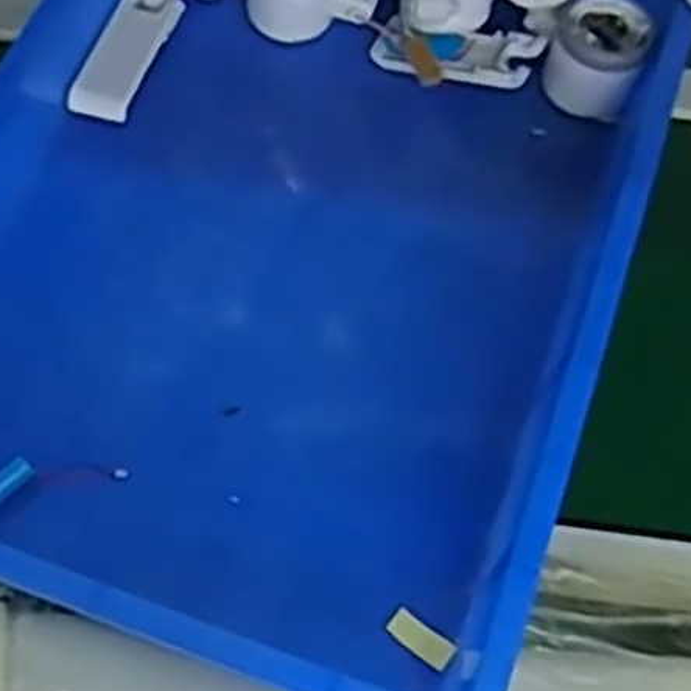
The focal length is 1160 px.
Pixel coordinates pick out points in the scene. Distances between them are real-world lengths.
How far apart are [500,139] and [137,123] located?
0.226 meters

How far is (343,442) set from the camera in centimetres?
63.9

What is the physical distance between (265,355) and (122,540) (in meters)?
0.140

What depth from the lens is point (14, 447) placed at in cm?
59.7

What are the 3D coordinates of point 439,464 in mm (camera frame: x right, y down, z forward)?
(50, 65, 636)

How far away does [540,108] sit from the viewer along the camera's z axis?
0.771 meters

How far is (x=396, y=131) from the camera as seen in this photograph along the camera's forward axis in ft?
2.481

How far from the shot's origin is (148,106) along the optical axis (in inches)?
29.25

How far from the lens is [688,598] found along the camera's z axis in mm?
615

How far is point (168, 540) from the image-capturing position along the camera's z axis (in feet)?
1.941

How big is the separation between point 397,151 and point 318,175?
5.3cm

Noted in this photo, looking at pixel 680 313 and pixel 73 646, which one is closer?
pixel 73 646

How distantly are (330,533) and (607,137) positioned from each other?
0.337 metres

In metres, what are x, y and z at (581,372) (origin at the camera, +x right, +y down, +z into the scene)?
(0.117, 0.015, 0.601)

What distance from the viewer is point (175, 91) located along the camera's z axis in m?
0.756

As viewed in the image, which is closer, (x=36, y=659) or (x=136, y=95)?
(x=36, y=659)

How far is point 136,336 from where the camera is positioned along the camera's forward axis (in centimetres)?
65.3

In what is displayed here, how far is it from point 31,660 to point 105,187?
0.965 ft

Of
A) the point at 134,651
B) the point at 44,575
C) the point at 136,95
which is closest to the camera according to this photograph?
the point at 44,575

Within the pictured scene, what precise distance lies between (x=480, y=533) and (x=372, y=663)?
93mm

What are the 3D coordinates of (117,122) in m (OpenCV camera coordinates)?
(-0.143, -0.139, 0.728)

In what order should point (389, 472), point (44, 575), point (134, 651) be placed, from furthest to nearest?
point (389, 472) → point (134, 651) → point (44, 575)
